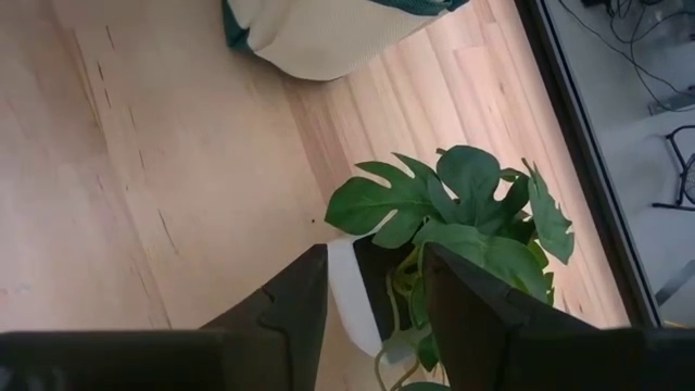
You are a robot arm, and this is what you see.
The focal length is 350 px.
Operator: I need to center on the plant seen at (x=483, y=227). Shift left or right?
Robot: Right
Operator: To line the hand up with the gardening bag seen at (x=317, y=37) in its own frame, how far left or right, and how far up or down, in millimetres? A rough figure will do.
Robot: 25mm left; 70mm up
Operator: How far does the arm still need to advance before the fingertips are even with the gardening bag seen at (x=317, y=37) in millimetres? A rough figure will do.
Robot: About 116mm
